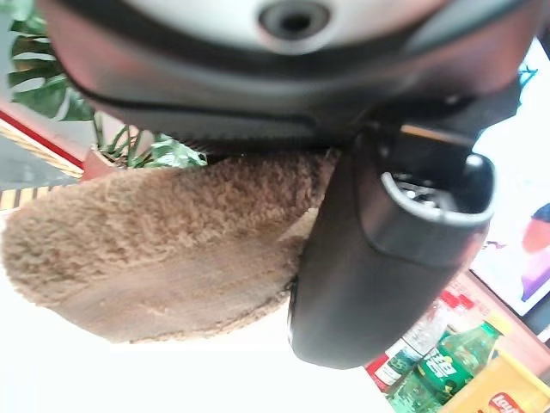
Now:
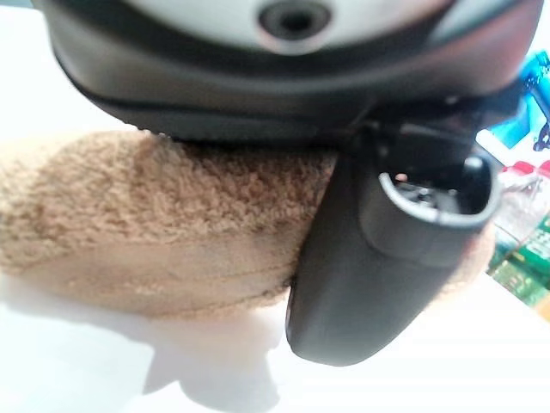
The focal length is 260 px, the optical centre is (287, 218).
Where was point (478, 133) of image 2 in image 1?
on the gripper
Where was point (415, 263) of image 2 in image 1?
on the gripper
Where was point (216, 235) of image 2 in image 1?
moved
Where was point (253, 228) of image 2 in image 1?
moved
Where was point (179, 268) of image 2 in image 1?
moved
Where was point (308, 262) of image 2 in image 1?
on the gripper
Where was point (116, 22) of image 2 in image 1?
on the gripper
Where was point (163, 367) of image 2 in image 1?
out of view
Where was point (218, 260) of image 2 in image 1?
moved
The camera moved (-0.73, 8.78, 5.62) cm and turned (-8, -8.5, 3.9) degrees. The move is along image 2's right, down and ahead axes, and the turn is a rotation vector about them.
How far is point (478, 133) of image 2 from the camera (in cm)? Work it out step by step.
Same point in image 1: it moves with the camera, so can't triangulate
Depth by eye: about 5.5 cm
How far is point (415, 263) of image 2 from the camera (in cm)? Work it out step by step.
Same point in image 1: it moves with the camera, so can't triangulate
Depth by eye: about 5.5 cm
